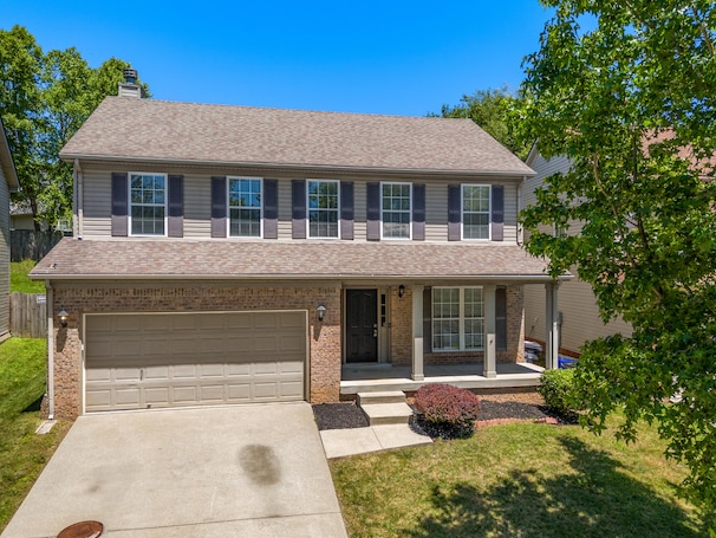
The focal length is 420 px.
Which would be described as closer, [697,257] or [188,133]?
[697,257]

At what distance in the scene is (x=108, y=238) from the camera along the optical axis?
36.1ft

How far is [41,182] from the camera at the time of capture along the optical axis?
28.0 metres

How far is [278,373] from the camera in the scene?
35.4 feet

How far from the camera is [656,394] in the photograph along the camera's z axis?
3.86m

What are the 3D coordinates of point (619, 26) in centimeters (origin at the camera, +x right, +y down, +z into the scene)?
(289, -268, 464)

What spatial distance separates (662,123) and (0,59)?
34516 millimetres

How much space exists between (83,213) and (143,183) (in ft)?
5.38

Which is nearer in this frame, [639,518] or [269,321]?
[639,518]

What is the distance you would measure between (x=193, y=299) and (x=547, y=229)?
49.7 ft

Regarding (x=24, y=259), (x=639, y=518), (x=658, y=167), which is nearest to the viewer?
(x=658, y=167)

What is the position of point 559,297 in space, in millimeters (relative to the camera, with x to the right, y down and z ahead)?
(8456, 1188, 17576)

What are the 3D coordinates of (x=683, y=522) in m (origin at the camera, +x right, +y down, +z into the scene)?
(4.77, 3.70, 6.10)

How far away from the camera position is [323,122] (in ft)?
49.1

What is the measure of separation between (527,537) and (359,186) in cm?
927

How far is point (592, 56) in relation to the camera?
15.2ft

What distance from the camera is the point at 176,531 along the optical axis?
585 centimetres

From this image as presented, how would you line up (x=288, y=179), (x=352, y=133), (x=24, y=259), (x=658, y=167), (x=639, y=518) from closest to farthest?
(x=658, y=167) < (x=639, y=518) < (x=288, y=179) < (x=352, y=133) < (x=24, y=259)

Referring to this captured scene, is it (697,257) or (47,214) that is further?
(47,214)

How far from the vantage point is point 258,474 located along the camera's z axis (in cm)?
736

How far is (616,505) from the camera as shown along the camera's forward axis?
21.1 feet

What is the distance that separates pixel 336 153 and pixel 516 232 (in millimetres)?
6072

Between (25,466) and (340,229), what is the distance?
8563 millimetres
